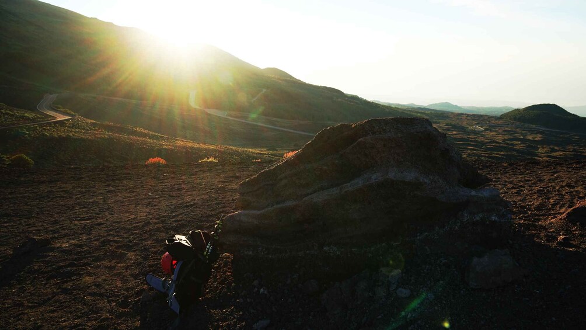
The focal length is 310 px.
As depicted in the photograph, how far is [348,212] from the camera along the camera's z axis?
6723mm

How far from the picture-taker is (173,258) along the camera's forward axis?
662 centimetres

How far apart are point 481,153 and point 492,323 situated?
4140 cm

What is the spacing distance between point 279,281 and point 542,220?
20.0 feet

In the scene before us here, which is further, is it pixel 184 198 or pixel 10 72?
pixel 10 72

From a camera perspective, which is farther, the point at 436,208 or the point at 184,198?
the point at 184,198

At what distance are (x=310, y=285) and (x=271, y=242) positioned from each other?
4.62ft

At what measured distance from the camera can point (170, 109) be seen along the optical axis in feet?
214

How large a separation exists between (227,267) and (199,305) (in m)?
1.21

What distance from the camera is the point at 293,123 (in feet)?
251

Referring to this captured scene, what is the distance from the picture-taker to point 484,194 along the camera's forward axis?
6.63 m

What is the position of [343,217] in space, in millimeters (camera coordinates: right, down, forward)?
(1085, 1129, 6754)

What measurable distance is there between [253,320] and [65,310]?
4216 mm

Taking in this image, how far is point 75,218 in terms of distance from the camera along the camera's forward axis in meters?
12.1

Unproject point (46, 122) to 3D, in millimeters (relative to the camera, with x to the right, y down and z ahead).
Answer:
(-26787, -4628, 34125)

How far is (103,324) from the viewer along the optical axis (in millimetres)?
6316

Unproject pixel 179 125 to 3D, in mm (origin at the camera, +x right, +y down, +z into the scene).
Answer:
(-19785, -6815, 54750)

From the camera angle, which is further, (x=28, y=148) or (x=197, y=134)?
(x=197, y=134)

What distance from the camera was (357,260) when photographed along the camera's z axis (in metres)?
6.45

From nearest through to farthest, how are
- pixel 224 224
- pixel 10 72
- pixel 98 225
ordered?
pixel 224 224 → pixel 98 225 → pixel 10 72

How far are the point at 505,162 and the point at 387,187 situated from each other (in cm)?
1506

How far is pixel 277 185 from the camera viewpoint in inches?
307

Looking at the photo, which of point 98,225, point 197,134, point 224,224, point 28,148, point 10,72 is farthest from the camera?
point 10,72
